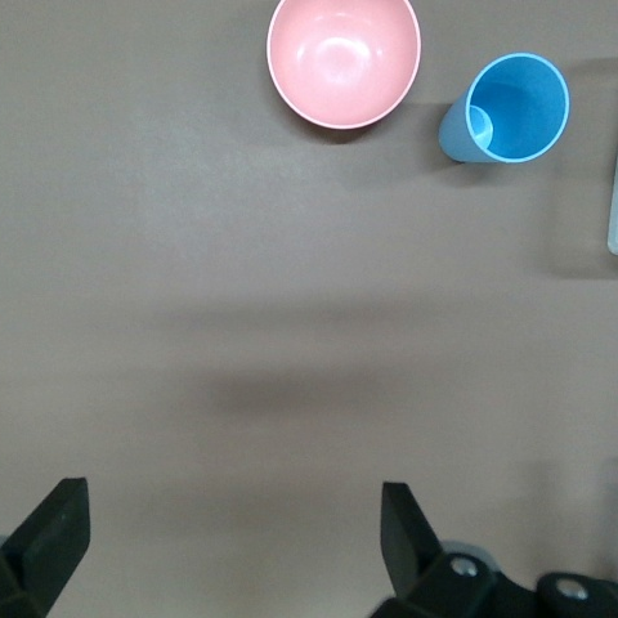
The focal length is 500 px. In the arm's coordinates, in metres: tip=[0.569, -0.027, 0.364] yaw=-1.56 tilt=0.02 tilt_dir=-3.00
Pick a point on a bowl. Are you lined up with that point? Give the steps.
Bowl: at (344, 57)
Where the gripper would land: (257, 320)
Offset right in the image ~ 0.088 m
Offset up in the image ~ 0.255 m
Image right, in the arm's axes = (cos(yaw), sin(yaw)) = (cos(-1.56), sin(-1.56)) = (0.011, -1.000)
Image up, in the arm's axes = (-sin(yaw), cos(yaw)) = (1.000, 0.011)
Move = offset right * image right + offset up * image up = 0.088 * (0.011, -1.000) + 0.255 * (1.000, 0.011) = (0.256, -0.085) m
Target = tip + move = (0.569, -0.027) + (0.256, -0.085) = (0.825, -0.112) m
Length of the move = sqrt(0.256**2 + (-0.085)**2) = 0.270 m
Lined up (within 0.02 m)? 0.270 >= 0.02, so no
